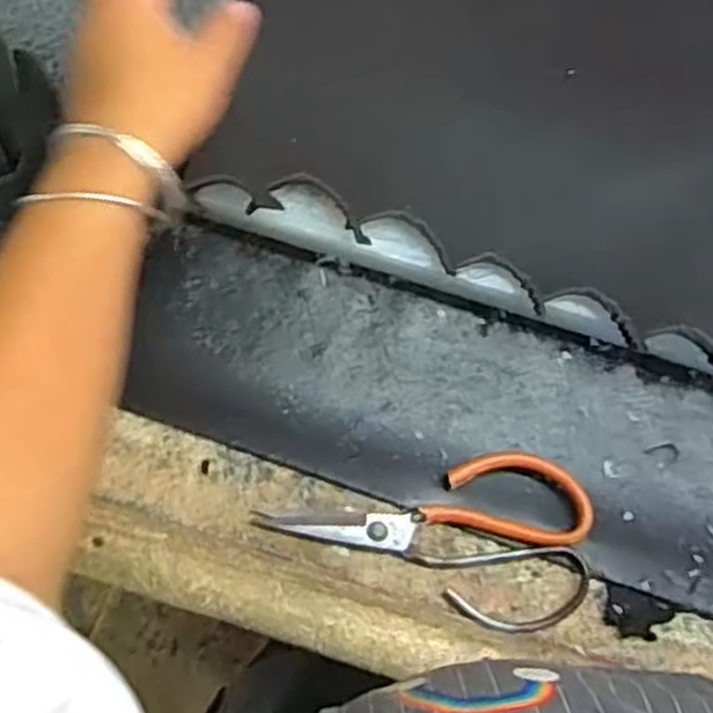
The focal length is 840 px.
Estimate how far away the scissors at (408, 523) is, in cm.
50.8
